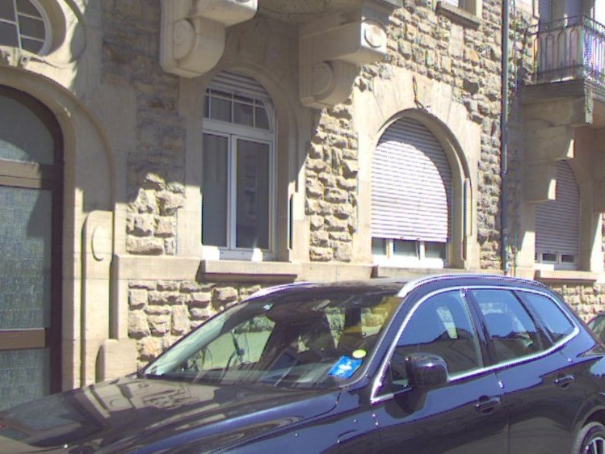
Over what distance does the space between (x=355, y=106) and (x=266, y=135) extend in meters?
1.39

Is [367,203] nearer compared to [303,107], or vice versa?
[303,107]

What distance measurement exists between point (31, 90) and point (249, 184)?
3.16 meters

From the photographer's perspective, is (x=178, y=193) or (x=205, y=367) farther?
(x=178, y=193)

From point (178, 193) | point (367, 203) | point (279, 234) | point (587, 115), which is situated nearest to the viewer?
point (178, 193)

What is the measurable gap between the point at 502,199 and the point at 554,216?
2.22 meters

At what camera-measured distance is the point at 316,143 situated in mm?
9503

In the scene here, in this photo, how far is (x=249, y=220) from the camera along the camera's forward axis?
374 inches

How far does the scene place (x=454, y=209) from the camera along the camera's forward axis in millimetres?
12185

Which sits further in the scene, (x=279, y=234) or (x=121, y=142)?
(x=279, y=234)

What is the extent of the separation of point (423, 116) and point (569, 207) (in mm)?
4759

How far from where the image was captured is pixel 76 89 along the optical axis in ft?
23.6

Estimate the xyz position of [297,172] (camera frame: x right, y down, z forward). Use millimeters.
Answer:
(-66, -604, 9361)

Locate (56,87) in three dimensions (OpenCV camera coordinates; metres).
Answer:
(-2.20, -1.20, 7.10)

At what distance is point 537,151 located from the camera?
1337cm

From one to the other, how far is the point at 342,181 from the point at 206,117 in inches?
80.4

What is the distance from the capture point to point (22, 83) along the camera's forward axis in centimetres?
696

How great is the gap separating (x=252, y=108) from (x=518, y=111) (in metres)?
5.54

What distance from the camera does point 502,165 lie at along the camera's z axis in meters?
12.9

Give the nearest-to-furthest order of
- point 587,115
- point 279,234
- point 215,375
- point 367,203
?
point 215,375, point 279,234, point 367,203, point 587,115

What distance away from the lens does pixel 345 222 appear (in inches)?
390

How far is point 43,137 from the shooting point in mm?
7237

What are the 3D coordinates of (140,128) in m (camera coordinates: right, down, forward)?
(-1.57, -0.90, 7.66)
